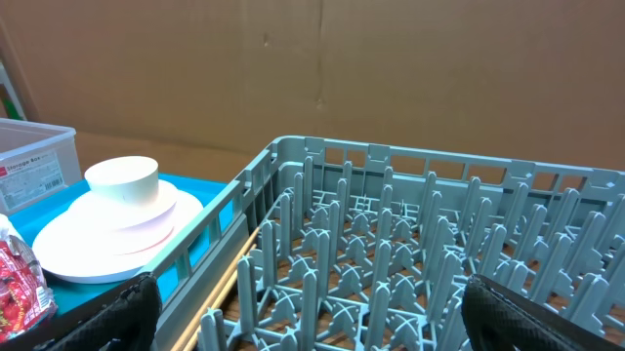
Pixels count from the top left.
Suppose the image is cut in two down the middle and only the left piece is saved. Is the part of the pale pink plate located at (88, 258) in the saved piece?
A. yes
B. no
A.
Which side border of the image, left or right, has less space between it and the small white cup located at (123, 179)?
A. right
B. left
B.
